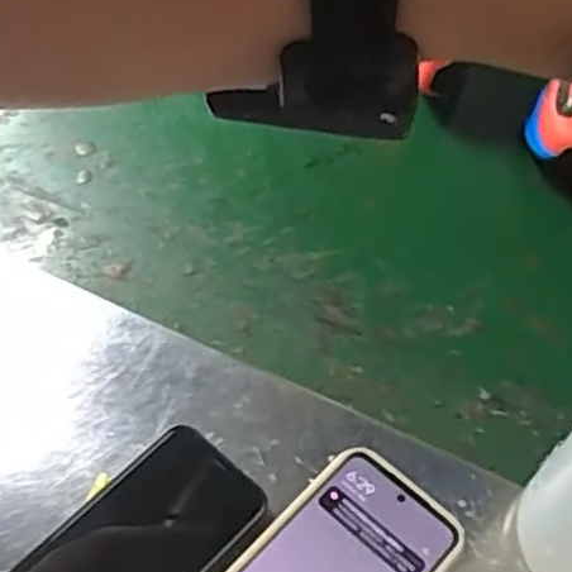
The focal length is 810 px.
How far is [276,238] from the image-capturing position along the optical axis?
1.935 ft

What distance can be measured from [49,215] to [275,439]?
24.9 centimetres

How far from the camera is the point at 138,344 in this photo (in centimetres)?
49.8

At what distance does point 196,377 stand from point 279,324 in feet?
0.276

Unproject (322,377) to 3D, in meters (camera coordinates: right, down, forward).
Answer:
(0.023, 0.060, 0.528)

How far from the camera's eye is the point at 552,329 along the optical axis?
1.856ft

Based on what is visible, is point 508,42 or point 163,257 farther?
point 163,257

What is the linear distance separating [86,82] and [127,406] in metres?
0.279

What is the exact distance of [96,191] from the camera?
608mm

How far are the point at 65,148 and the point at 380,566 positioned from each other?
1.303 feet

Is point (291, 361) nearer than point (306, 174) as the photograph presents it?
Yes

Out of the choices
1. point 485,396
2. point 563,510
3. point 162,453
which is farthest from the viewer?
point 485,396

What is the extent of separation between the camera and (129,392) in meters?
0.477

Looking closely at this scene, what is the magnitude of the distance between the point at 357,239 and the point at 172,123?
7.12 inches

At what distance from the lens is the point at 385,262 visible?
1.922 feet

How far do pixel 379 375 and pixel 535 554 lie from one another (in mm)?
158

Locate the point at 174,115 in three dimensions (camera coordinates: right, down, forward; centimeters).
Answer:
(-9.0, -13.6, 65.5)

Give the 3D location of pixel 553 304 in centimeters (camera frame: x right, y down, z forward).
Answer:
(18.6, 1.4, 58.1)

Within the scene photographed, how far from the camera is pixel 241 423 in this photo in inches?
18.50

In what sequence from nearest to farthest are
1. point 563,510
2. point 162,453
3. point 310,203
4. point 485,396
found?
point 563,510 < point 162,453 < point 485,396 < point 310,203

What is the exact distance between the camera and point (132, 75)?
0.224 metres

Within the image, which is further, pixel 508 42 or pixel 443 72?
pixel 443 72

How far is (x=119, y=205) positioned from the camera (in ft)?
1.967
